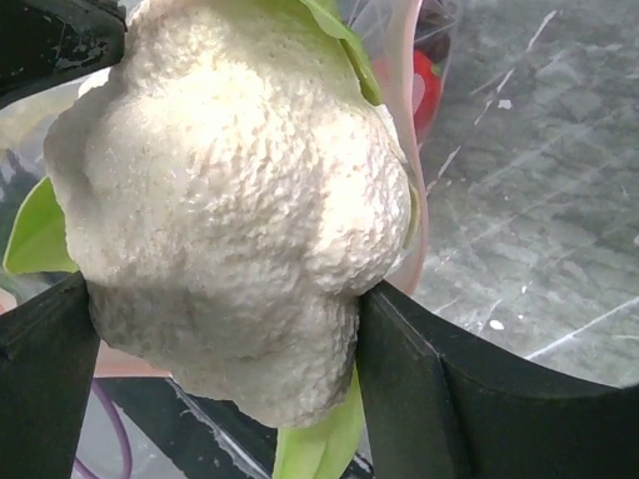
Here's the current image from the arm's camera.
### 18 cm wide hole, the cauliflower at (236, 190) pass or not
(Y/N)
Y.

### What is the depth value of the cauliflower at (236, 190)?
11.0 cm.

